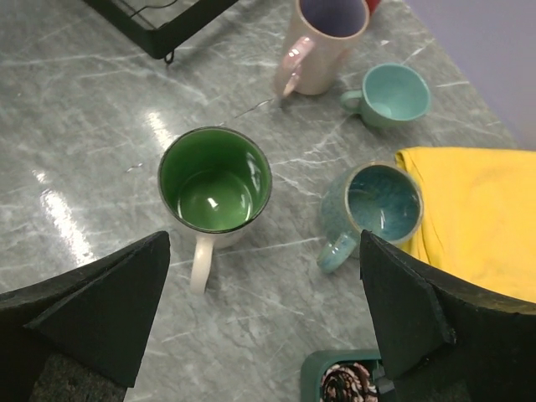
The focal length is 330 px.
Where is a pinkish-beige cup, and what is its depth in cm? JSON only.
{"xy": [321, 43], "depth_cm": 36.5}
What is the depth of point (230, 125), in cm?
43.3
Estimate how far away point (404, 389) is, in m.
0.097
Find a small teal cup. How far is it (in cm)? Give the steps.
Location: (394, 96)
Edges: (364, 123), (417, 73)
Apparent size = √((417 − 364)² + (123 − 73)²) = 73 px
Real size ≈ 9.4 cm
Depth = focal length × real size ÷ apparent size = 330 × 9.4 ÷ 73 = 42.5 cm
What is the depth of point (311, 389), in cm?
30.6
